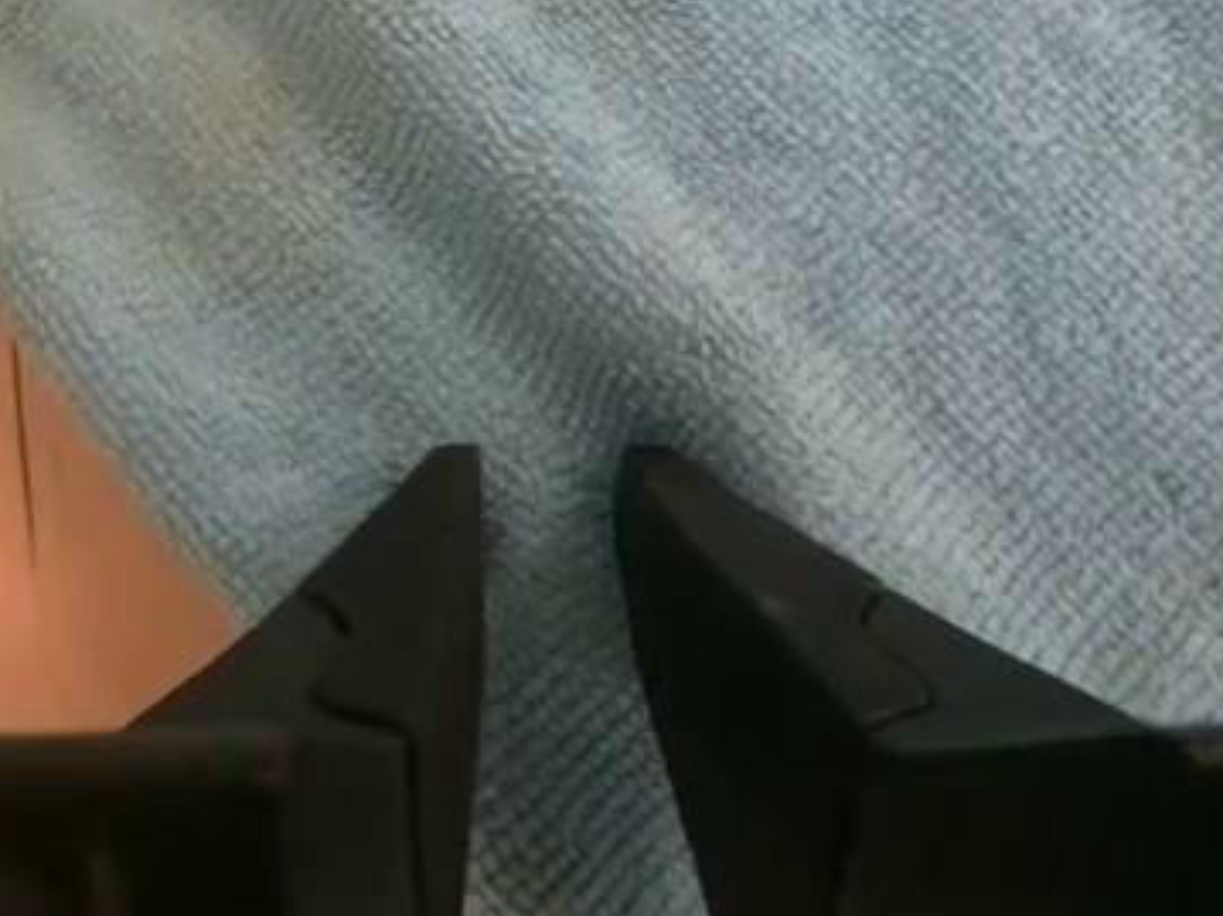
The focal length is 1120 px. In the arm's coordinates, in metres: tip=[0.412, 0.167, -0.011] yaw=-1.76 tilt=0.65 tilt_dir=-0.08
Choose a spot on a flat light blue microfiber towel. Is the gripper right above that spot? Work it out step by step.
Flat light blue microfiber towel: at (822, 141)
Going straight down, the gripper lands at: (580, 493)
Gap right in the image ~ 0.024 m
Gap up in the image ~ 0.033 m
Image right, in the arm's axes = (cos(yaw), sin(yaw)) = (cos(-1.76), sin(-1.76)) = (-0.188, -0.982)
Image up, in the arm's axes = (-sin(yaw), cos(yaw)) = (0.982, -0.188)
Move = gap right * image right + gap up * image up = 0.024 * (-0.188, -0.982) + 0.033 * (0.982, -0.188) = (0.028, -0.030) m
Goal = tip + move = (0.412, 0.167) + (0.028, -0.030) = (0.440, 0.137) m
Distance to move = sqrt(0.028**2 + (-0.030)**2) = 0.041 m
Lined up (within 0.02 m)? 0.041 >= 0.02, so no
